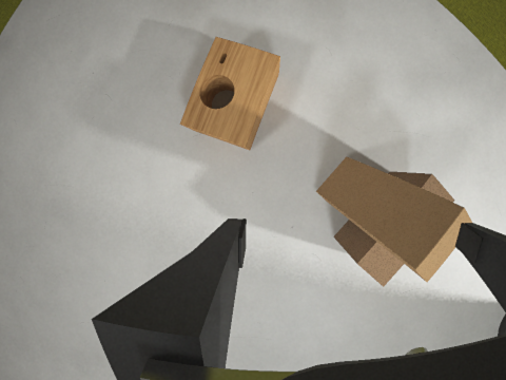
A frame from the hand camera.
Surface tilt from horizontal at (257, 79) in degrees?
0
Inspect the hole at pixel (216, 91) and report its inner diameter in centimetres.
3
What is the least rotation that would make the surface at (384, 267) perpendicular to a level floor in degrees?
90
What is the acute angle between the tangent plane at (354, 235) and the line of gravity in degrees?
0
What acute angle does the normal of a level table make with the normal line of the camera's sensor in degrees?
6
